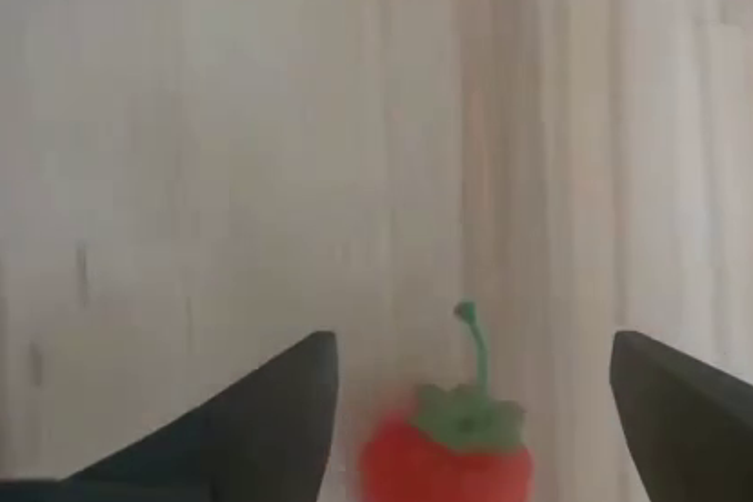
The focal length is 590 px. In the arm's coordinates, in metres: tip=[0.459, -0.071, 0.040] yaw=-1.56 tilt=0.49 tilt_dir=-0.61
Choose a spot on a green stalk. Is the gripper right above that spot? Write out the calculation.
Green stalk: pixel (481, 359)
Spot straight below the gripper: (414, 324)
Gap right in the image ~ 0.019 m
Gap up in the image ~ -0.010 m
Image right, in the arm's axes = (cos(yaw), sin(yaw)) = (cos(-1.56), sin(-1.56)) = (0.011, -1.000)
Image up, in the arm's axes = (-sin(yaw), cos(yaw)) = (1.000, 0.011)
Move = gap right * image right + gap up * image up = 0.019 * (0.011, -1.000) + (-0.010) * (1.000, 0.011) = (-0.010, -0.019) m
Target = tip + move = (0.459, -0.071) + (-0.010, -0.019) = (0.449, -0.090) m
Length of the move = sqrt((-0.010)**2 + (-0.019)**2) = 0.021 m
Lined up (within 0.02 m)? 0.021 >= 0.02, so no
